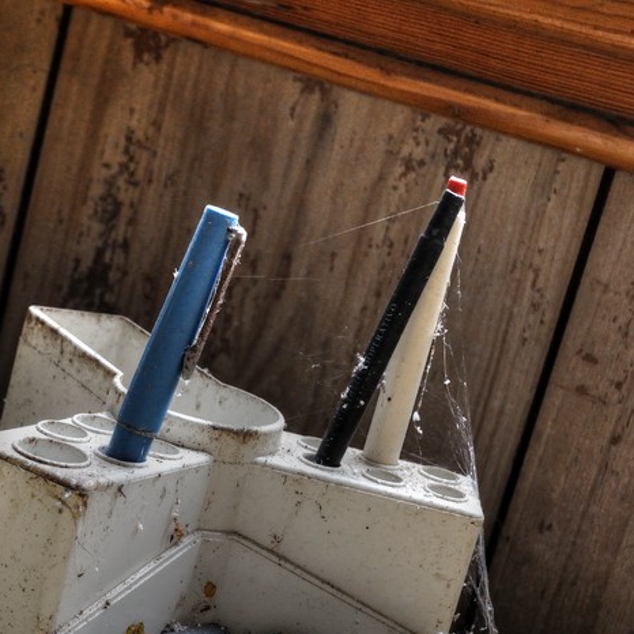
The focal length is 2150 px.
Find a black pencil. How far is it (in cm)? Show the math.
Location: (391, 325)
Edges: (323, 464), (461, 181)
Apparent size = sqrt((461 - 323)^2 + (464 - 181)^2) = 315 px
Physical size ≈ 9.9 cm
Distance = focal length * physical size / apparent size = 2150 * 9.9 / 315 = 67.6 cm
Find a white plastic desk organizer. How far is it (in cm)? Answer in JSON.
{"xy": [169, 553], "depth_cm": 67.2}
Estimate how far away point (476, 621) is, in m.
0.77
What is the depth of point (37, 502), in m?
0.62
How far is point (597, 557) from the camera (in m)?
0.75
